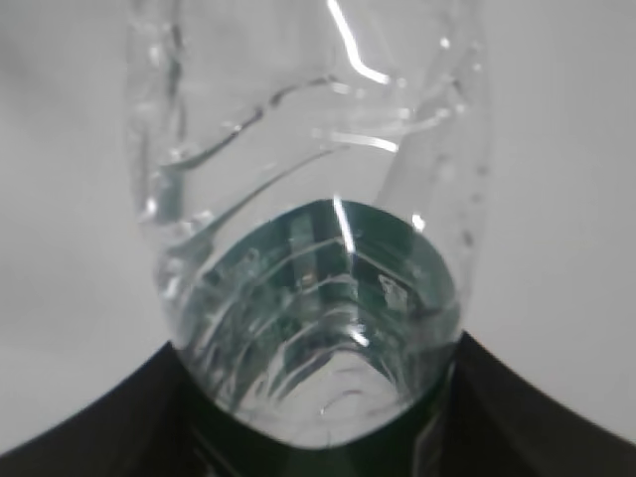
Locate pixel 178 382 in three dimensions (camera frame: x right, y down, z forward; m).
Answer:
(-0.024, 0.028, 0.085)

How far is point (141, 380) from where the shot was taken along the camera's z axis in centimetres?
8.4

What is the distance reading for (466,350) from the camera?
0.307ft

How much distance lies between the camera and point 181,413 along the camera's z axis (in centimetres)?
8.3

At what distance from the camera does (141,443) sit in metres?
0.066

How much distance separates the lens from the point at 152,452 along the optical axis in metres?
0.068

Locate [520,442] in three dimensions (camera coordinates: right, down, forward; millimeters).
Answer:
(27, 30, 66)

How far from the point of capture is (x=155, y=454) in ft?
0.228

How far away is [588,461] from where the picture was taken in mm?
61

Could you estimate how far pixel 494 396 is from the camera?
0.079m

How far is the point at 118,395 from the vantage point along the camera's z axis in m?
0.080
